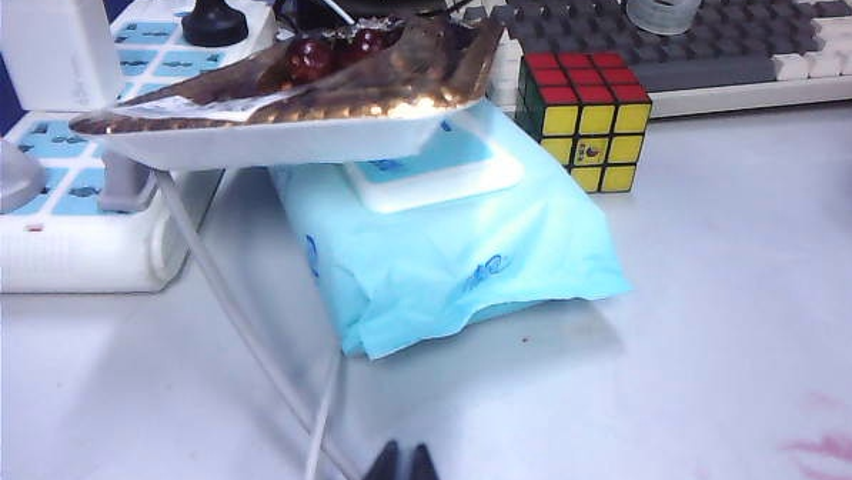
With a dark bar growing down from the image's top, would the tissue pack at pixel 457,252 stay uncovered longer than the cherry juice at pixel 842,449?
no

Seen by the camera, which item is not farther left, the tissue pack at pixel 457,252 or the cherry juice at pixel 842,449?
the cherry juice

After swapping the positions of the tissue pack at pixel 457,252 and the cherry juice at pixel 842,449 in an editor, which side of the tissue pack at pixel 457,252 is the cherry juice at pixel 842,449 on, right or left?
left

